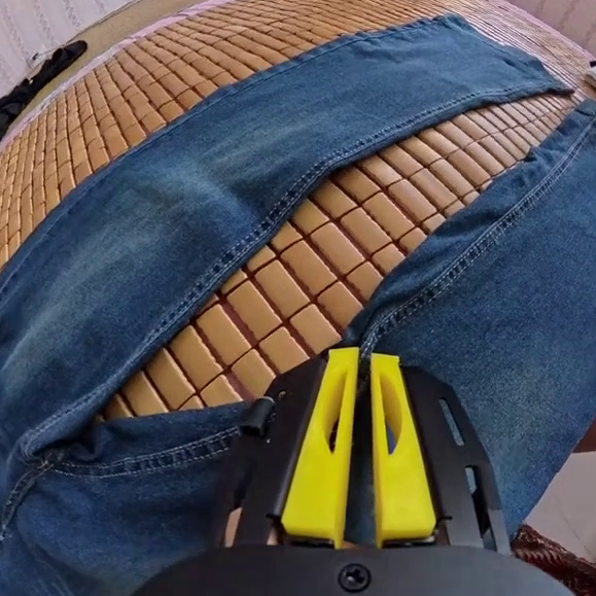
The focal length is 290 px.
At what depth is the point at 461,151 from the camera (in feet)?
0.794

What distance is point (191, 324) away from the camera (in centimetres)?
20.5

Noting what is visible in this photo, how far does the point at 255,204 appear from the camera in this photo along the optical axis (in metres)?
0.233

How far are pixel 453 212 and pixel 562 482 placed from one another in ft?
3.203

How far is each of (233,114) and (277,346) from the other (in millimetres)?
257

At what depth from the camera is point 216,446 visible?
16.9 cm

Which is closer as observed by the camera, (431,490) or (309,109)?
(431,490)

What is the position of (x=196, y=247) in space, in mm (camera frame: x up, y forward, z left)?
(40, 223, 80)

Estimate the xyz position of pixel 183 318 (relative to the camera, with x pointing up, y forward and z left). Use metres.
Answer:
(-0.012, 0.203, 0.082)

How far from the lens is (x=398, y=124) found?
25.2cm

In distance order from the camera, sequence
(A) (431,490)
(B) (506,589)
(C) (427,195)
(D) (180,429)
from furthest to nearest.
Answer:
1. (C) (427,195)
2. (D) (180,429)
3. (A) (431,490)
4. (B) (506,589)

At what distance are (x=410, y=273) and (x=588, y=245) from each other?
0.196 metres

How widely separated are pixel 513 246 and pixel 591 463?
102.9cm

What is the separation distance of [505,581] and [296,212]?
24.1 centimetres

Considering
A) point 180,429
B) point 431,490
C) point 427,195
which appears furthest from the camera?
point 427,195

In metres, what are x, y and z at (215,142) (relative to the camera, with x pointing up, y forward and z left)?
(0.155, 0.272, 0.087)

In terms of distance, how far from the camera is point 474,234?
19.7cm

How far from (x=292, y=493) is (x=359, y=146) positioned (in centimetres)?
26.1

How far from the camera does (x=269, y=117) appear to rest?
0.278 metres

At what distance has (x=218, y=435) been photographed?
0.561 ft

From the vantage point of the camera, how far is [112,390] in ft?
0.626

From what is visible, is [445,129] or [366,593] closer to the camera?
[366,593]
